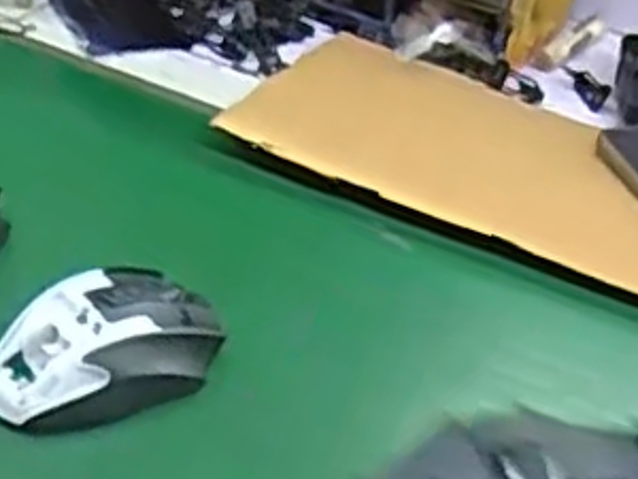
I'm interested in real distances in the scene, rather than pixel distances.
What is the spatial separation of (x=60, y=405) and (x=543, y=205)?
0.31 meters

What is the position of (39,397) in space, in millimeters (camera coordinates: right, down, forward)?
(-127, 71, 551)

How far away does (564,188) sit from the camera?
72.0 centimetres

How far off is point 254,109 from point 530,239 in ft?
0.63

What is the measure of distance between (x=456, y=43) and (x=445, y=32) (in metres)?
0.01

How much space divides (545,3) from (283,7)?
0.629 ft

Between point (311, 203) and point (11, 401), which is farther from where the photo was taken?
point (311, 203)

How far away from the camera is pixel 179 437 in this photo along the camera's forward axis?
0.56 metres

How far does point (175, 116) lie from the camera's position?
79.2 centimetres

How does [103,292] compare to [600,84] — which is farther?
[600,84]

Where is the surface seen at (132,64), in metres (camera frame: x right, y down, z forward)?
(-0.125, -0.116, 0.831)

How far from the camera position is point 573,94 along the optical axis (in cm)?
85.8

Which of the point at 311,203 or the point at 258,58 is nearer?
the point at 311,203

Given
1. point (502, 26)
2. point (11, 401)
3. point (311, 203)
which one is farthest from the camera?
point (502, 26)

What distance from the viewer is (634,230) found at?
2.294 ft

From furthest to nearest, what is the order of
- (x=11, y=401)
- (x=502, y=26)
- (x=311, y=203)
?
(x=502, y=26) > (x=311, y=203) > (x=11, y=401)

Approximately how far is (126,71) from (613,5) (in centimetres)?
40.5

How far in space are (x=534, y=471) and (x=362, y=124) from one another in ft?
1.87

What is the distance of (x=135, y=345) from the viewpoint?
1.861 ft

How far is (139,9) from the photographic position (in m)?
0.89

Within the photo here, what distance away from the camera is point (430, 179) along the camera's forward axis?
0.72m

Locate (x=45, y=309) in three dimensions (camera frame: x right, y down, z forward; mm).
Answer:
(-128, 33, 571)

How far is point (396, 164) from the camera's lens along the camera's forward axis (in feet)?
2.40
